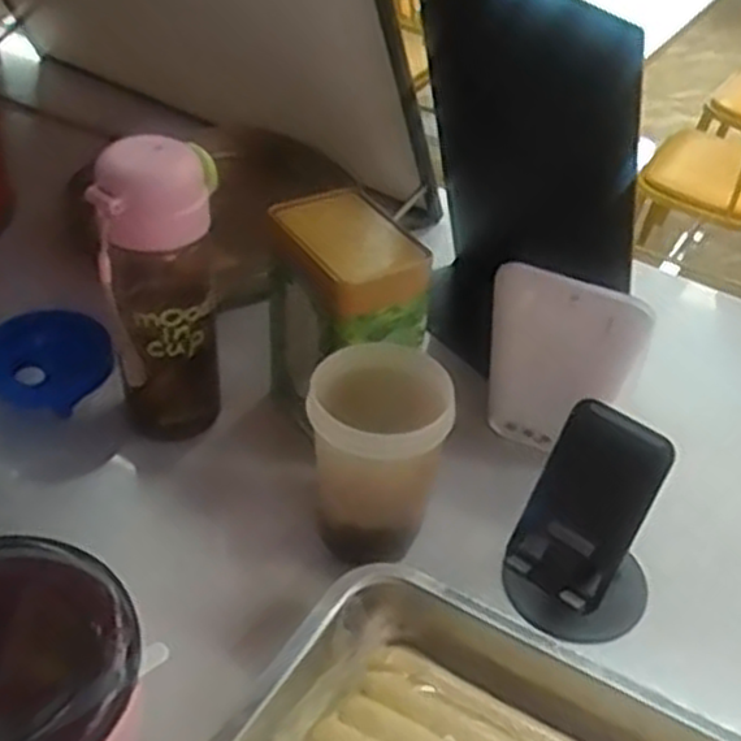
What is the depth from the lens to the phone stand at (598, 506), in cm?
56.3
